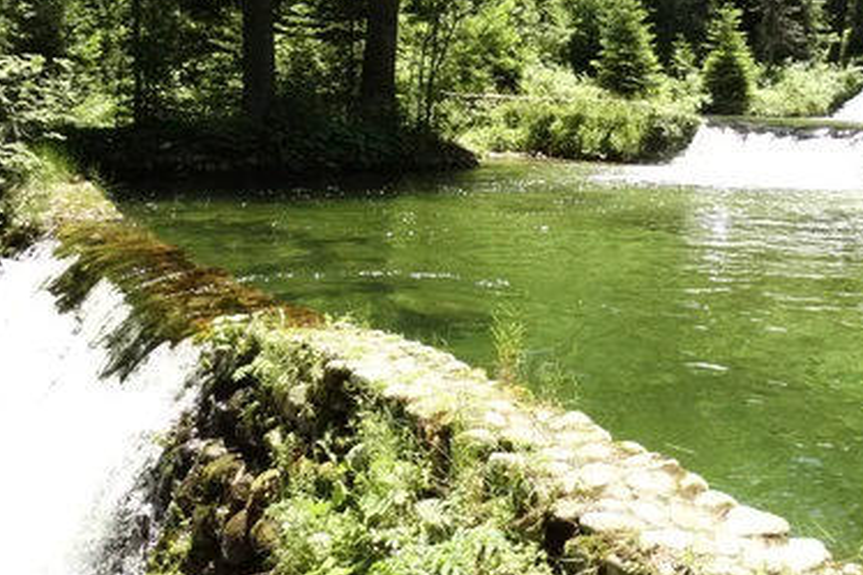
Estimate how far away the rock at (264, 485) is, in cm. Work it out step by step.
Opposite edges: (266, 470), (266, 505)
Physical size ≈ 14.5 cm
Apparent size = 505 - 470 = 35 px
Focal length ≈ 890 px
Distance from the camera = focal length · physical size / apparent size = 890 · 14.5 / 35 = 368.7 cm
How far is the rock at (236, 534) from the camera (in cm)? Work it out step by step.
Opposite edges: (235, 513), (238, 567)
Physical size ≈ 22.1 cm
Apparent size = √((238 - 235)² + (567 - 513)²) = 54 px
Distance from the camera = focal length · physical size / apparent size = 890 · 22.1 / 54 = 364.2 cm
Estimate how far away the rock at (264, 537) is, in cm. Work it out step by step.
Opposite edges: (265, 515), (266, 555)
Physical size ≈ 15.5 cm
Apparent size = √((266 - 265)² + (555 - 515)²) = 40 px
Distance from the camera = focal length · physical size / apparent size = 890 · 15.5 / 40 = 344.9 cm
